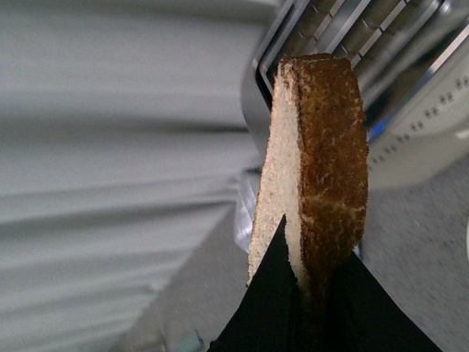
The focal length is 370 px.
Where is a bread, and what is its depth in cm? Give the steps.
Location: (314, 170)
Opposite edges: (299, 287), (333, 58)
Size in the image = sqrt((333 - 299)**2 + (287 - 58)**2) = 232 px
Real size ~ 5.1 cm
Depth = focal length * real size / size in the image = 370 * 5.1 / 232 = 8.1 cm
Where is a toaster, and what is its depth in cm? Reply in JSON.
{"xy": [438, 7], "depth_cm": 20.0}
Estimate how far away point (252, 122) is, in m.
0.35
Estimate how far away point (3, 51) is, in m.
0.31
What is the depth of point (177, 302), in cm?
100.1
